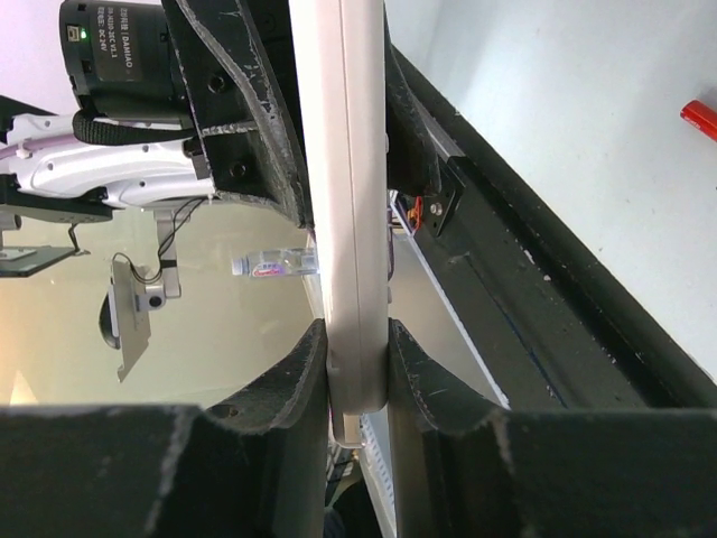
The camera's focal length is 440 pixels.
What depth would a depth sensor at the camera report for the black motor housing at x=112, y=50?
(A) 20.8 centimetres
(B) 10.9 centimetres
A
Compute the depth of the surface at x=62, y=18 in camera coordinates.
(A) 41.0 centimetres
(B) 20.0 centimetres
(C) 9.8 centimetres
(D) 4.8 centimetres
B
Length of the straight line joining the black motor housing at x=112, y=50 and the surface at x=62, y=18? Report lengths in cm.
2.3 centimetres
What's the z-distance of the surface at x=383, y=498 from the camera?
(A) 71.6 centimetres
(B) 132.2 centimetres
A
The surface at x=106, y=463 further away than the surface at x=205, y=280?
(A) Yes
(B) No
B
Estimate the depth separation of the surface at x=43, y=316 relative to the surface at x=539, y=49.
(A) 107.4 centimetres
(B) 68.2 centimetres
A
